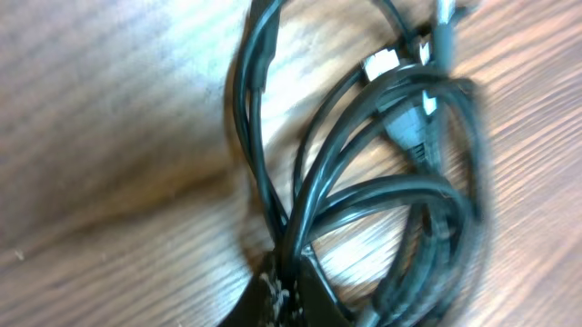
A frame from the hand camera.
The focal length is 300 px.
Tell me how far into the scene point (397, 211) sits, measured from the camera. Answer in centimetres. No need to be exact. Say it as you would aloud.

Fifteen centimetres.

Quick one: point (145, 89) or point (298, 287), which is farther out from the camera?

Point (145, 89).

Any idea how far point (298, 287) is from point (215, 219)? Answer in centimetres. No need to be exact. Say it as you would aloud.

Seven centimetres.

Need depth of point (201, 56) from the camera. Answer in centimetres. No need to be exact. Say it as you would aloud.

Eleven centimetres.

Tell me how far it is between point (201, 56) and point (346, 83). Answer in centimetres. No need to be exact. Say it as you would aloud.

Six centimetres.

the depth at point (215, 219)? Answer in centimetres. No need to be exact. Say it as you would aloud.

Thirteen centimetres.

